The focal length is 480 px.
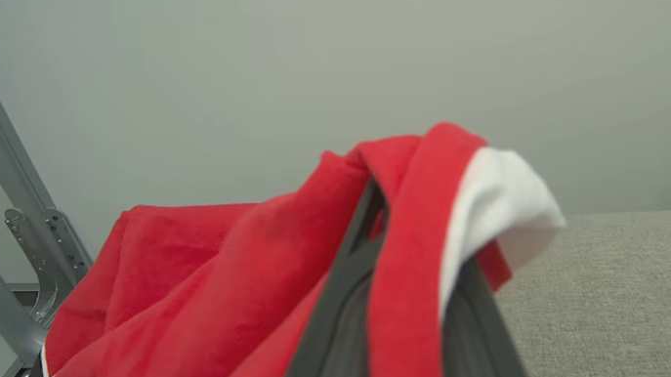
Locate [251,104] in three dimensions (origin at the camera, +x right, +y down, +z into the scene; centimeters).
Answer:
(-9.5, -9.6, 55.1)

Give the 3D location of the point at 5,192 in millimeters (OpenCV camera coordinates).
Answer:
(-446, 5, 686)

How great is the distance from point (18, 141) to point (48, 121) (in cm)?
7.2

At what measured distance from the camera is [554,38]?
1.594ft

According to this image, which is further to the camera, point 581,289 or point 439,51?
point 439,51

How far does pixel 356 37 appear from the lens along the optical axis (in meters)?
0.491

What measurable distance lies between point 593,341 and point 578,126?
1.232ft

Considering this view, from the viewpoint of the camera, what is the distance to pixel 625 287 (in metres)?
0.271

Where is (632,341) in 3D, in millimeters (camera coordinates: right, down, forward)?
(158, 82, 240)

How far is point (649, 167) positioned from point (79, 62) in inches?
27.91

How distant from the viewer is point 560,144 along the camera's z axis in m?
0.561

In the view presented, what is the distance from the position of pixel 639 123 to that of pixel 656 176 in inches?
3.74

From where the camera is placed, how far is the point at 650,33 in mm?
481

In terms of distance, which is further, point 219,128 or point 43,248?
point 43,248

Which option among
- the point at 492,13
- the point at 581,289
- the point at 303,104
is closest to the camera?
the point at 581,289

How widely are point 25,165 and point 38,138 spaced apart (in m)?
0.067

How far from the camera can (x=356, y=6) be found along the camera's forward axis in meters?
0.472

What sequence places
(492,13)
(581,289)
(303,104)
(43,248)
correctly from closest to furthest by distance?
(581,289) < (492,13) < (303,104) < (43,248)

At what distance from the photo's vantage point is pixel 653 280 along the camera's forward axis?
0.885 feet

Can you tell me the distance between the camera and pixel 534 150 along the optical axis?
56.6cm

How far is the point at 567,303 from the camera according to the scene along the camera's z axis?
10.62 inches

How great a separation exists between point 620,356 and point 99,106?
0.585m
